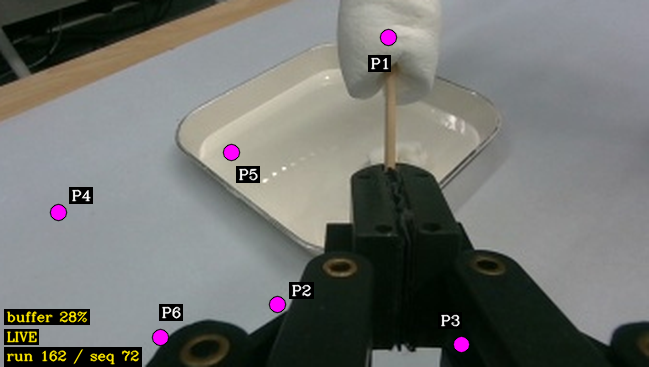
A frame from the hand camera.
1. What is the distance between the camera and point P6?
0.179 metres
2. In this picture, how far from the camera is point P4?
0.236 metres
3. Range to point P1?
0.141 metres
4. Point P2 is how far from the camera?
0.185 metres
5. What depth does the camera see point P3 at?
0.071 metres
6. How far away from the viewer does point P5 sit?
0.258 metres
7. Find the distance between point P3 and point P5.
0.208 metres
